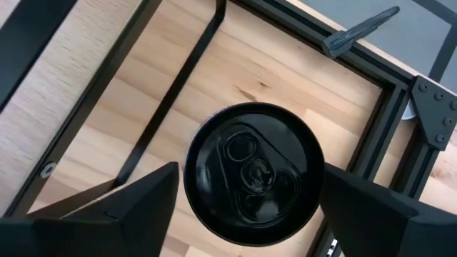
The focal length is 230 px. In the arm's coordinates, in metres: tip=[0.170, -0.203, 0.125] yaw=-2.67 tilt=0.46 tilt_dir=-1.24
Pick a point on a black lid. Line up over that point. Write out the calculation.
Black lid: at (254, 167)
Where the gripper would land: (248, 169)
Gap right in the image ≈ 0.001 m
Gap up in the image ≈ 0.002 m
Image right, in the arm's axes = (cos(yaw), sin(yaw)) = (cos(-2.67), sin(-2.67)) = (-0.891, -0.454)
Image up, in the arm's axes = (-sin(yaw), cos(yaw)) = (0.454, -0.891)
Move = gap right × image right + gap up × image up = 0.001 × (-0.891, -0.454) + 0.002 × (0.454, -0.891) = (0.000, -0.002) m
New position = tip + move = (0.170, -0.203) + (0.000, -0.002) = (0.170, -0.205) m
Distance to move = √(0.000² + (-0.002)²) = 0.002 m
Lined up before the move (within 0.02 m)? 0.002 < 0.02, so yes
